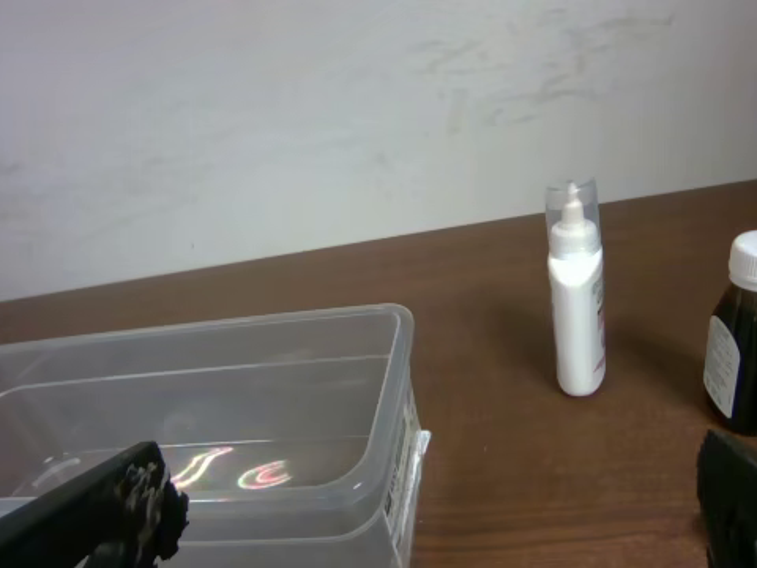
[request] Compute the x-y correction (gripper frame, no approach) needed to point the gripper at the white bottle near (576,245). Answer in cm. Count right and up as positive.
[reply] +9.3, -3.1
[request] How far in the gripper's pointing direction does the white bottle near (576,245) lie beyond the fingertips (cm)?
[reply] 20.3
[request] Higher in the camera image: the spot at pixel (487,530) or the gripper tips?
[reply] the gripper tips
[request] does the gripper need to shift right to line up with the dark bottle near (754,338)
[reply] yep
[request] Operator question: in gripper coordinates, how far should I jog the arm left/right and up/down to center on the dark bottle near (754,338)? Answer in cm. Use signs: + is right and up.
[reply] +17.4, -6.2
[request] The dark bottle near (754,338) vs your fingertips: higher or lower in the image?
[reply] higher
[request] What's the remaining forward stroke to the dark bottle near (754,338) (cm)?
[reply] 15.4
